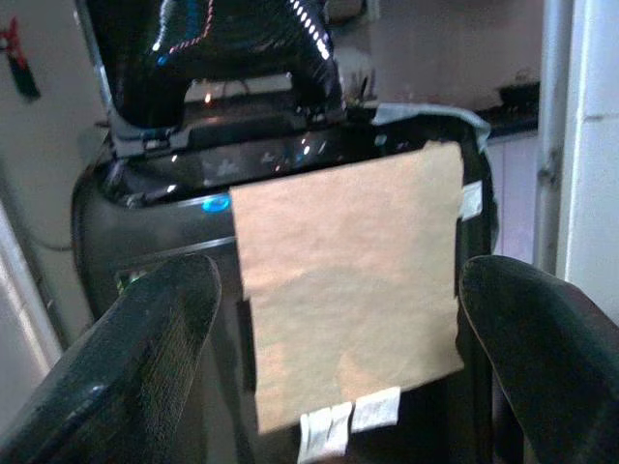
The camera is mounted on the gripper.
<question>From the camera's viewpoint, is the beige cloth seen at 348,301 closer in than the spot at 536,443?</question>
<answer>No.</answer>
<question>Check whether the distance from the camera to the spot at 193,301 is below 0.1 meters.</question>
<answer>Yes.</answer>
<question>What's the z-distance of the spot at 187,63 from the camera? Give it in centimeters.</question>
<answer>It's about 65.3 centimeters away.</answer>
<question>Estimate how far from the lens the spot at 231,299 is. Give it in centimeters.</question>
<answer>Approximately 42.0 centimeters.</answer>
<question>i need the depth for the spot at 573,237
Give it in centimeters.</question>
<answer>55.3 centimeters, roughly.</answer>
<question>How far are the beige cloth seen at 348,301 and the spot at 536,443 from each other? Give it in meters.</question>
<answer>0.402 meters or so.</answer>
